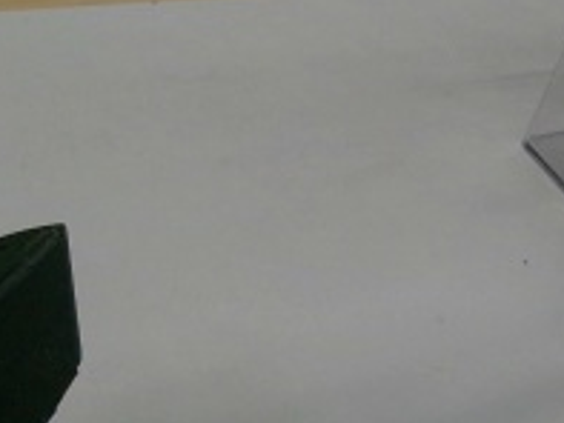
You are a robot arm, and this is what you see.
Q1. Tell me how far into the scene pixel column 41, row 64 sits, measured from the camera. [metres] Just the number.
A1. 0.292

Q2. Which lies at the greater depth: pixel column 525, row 41 or pixel column 150, row 178?
A2. pixel column 525, row 41

Q3. Find the distance between pixel column 256, row 195 and the camera. [metres] Just the number.
A3. 0.243

Q4. Which of pixel column 247, row 155 or pixel column 436, row 358 is the shorter distance from the camera?
A4. pixel column 436, row 358

Q5. What's the camera's distance to pixel column 379, row 390 in metres? Just the number.
A5. 0.186

